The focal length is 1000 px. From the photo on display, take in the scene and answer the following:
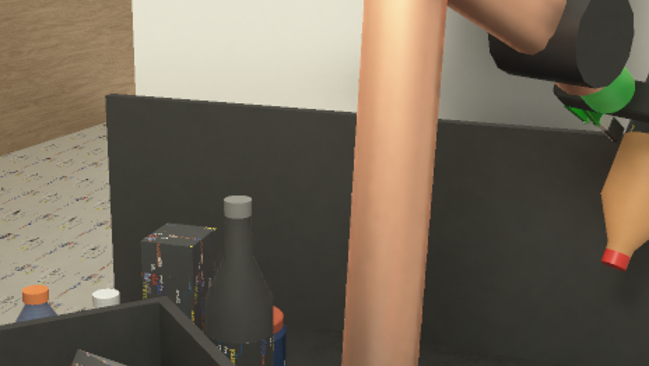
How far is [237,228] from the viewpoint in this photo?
106.1 cm

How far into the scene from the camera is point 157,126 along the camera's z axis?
1.486 metres

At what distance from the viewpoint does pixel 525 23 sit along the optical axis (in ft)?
2.990

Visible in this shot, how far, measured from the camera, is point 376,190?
87.6 cm

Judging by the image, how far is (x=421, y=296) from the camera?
0.920 meters

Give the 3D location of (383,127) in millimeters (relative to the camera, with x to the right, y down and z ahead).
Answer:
(51, -48, 862)

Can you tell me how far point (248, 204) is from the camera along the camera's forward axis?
3.475ft

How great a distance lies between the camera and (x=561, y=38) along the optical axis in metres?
0.922

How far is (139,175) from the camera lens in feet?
4.979

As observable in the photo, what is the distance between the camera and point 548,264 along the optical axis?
134.6cm

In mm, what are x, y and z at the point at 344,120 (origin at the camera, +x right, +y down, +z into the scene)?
(28, -87, 1388)
